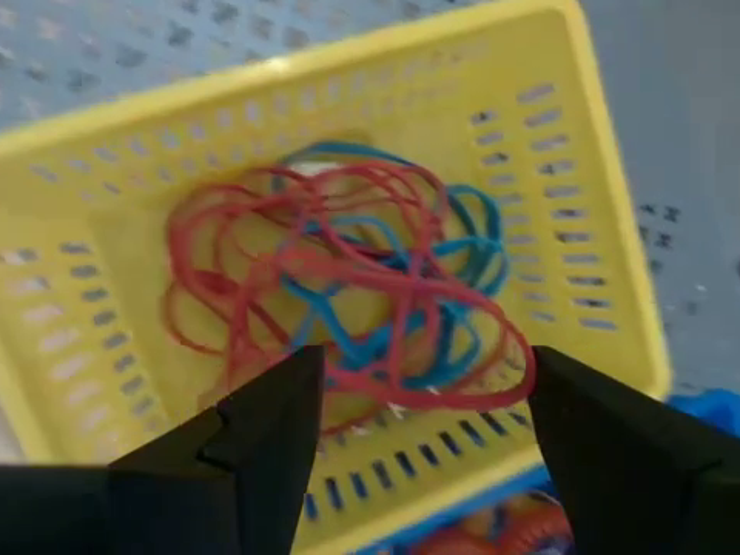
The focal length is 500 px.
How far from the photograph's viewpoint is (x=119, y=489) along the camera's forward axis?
0.04 meters

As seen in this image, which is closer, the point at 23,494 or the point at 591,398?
the point at 23,494

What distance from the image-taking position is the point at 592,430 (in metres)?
0.08

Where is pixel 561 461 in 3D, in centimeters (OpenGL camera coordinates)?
(3.4, -3.3, -8.9)

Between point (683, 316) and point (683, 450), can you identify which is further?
point (683, 316)

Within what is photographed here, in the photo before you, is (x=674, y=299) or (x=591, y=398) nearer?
(x=591, y=398)

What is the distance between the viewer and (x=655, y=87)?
36.3cm

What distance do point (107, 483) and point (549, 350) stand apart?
0.283ft

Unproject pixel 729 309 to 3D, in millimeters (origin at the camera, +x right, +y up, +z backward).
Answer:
(290, -25, -396)

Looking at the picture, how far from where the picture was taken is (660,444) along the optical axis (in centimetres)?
6.3

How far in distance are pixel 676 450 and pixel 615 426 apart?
0.01 meters

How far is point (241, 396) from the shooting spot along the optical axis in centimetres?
7.9

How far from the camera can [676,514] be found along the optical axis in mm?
60

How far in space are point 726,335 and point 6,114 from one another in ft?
1.72

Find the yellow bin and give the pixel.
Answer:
[301, 293]

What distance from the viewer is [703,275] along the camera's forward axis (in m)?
0.39

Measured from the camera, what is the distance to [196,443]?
2.50 inches
